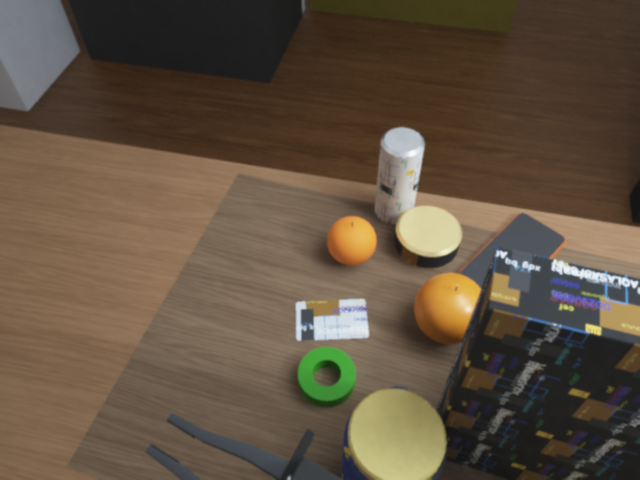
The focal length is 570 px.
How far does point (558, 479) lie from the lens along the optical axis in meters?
0.534

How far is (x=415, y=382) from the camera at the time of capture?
2.097ft

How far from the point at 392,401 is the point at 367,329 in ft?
0.639

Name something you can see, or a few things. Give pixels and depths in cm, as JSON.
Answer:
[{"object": "jar", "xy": [394, 438], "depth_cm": 46.9}, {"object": "can", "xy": [398, 173], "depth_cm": 70.1}]

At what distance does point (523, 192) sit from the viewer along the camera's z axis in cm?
182.5

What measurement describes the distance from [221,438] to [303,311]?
0.328 metres

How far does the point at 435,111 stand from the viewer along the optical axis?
208.3cm

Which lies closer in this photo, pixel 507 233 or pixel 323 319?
pixel 323 319

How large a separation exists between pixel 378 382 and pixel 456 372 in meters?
0.176

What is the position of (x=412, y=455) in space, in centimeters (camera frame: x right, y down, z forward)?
(7.5, 17.5, 46.0)

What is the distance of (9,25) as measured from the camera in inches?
76.90

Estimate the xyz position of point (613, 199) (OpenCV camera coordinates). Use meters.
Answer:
(0.932, -0.129, 1.800)

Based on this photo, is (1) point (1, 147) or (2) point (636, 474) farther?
(1) point (1, 147)

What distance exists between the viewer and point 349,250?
70.1 cm

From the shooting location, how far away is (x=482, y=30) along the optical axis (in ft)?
7.905

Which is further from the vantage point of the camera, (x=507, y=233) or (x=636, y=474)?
(x=507, y=233)

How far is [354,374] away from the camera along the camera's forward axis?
62.6 cm

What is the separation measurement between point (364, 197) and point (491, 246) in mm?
190
